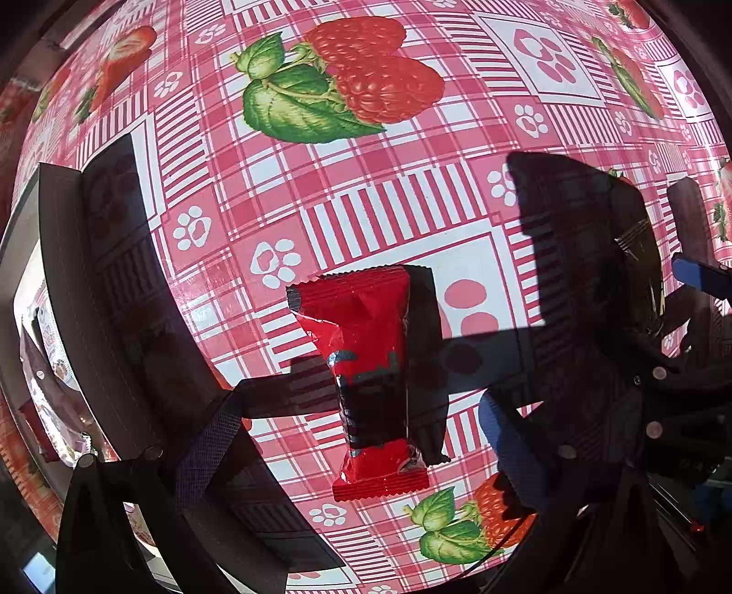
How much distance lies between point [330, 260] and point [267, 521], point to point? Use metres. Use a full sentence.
Going straight from point [330, 260] to point [267, 521] covers 0.127m.
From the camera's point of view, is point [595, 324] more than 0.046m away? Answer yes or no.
Yes.
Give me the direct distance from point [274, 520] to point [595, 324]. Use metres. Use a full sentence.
The segment joining point [274, 520] and point [595, 324] has a length of 0.176m.
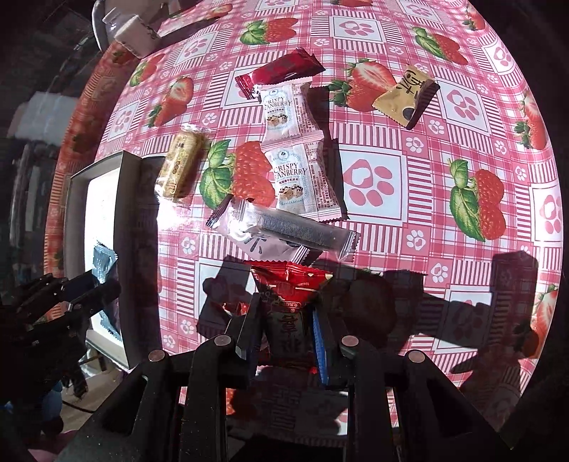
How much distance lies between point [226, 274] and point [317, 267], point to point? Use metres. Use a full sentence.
Going straight from point [226, 274] to point [317, 267] covers 0.094m.
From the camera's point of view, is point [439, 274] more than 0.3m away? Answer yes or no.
No.
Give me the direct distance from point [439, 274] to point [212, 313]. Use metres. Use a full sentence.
The segment joining point [439, 274] and point [212, 313] has a length of 0.239m.
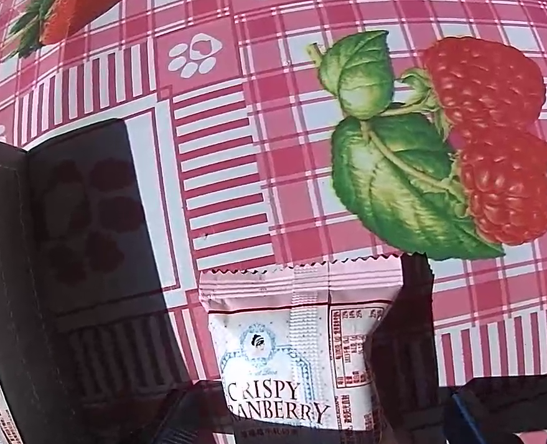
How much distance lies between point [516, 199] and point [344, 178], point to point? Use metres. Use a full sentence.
Going straight from point [516, 199] to point [344, 178] covers 0.057m.
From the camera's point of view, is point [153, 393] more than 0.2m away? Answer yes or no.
No.
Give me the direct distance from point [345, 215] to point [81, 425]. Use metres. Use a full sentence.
The segment joining point [345, 215] and point [81, 425] has a length of 0.115m.
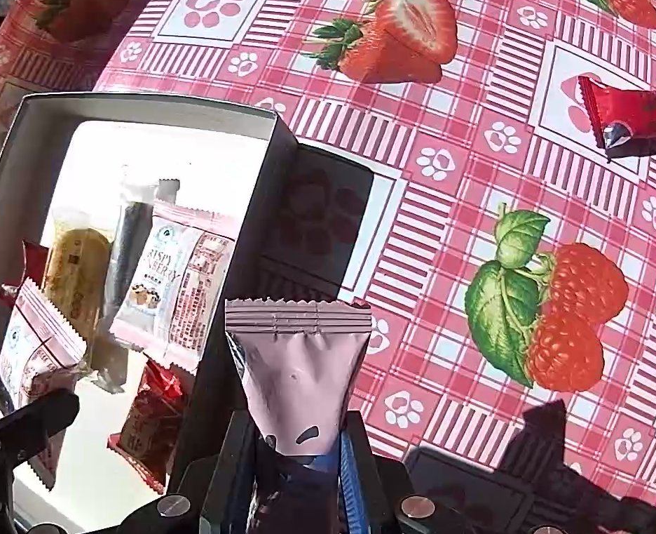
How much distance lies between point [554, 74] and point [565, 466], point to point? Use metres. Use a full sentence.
Going straight from point [554, 74] to point [565, 466] covers 0.214m.
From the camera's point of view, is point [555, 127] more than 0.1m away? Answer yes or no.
Yes.
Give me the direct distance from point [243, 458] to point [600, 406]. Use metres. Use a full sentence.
The segment joining point [243, 458] and point [600, 406] has a length of 0.189m.
